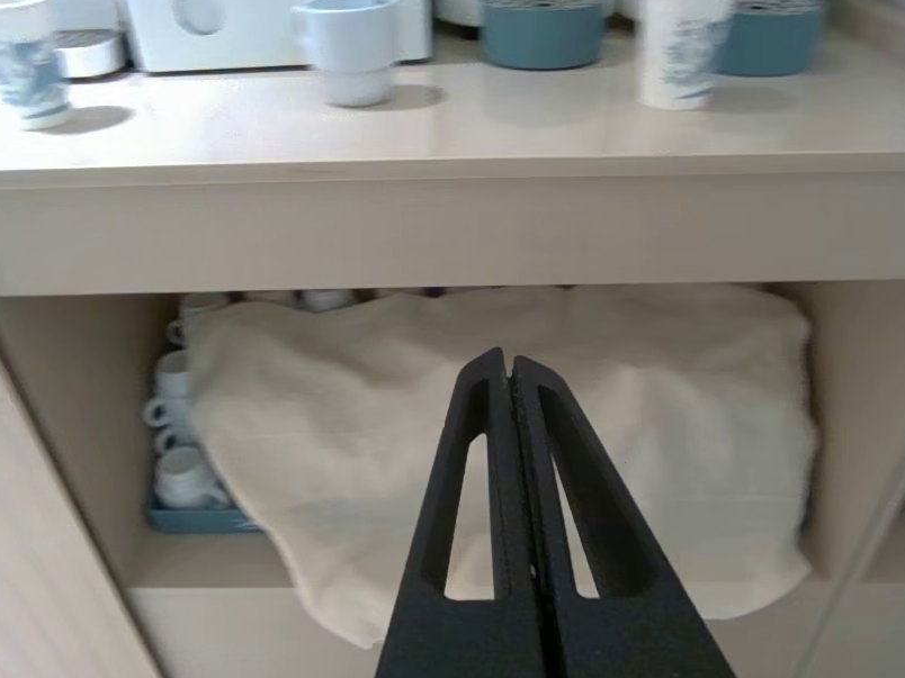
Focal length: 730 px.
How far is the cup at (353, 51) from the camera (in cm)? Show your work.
Real span ≈ 7.5 cm
Edges: (303, 51), (396, 51)
Span in pixels = 396 - 303 = 93 px
Distance = focal length × real span / span in pixels = 730 × 7.5 / 93 = 58.9 cm
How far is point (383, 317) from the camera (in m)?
0.871
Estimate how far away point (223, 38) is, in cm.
68.7
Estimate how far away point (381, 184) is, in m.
0.528
